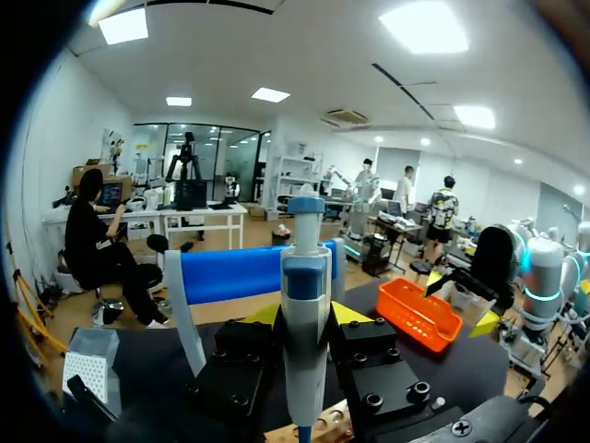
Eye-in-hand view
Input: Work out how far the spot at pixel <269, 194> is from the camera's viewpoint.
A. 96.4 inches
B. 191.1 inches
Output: B
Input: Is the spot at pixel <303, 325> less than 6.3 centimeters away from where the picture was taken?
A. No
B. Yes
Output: A
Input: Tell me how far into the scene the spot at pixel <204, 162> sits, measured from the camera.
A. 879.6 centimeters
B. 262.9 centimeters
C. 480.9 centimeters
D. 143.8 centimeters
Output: C
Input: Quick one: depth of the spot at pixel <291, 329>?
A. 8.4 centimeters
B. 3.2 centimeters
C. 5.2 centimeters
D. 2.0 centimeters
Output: A
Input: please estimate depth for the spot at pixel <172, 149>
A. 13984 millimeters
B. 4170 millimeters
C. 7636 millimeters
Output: B
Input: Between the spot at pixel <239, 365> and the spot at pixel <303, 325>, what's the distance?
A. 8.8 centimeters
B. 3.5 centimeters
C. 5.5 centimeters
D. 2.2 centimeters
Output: B
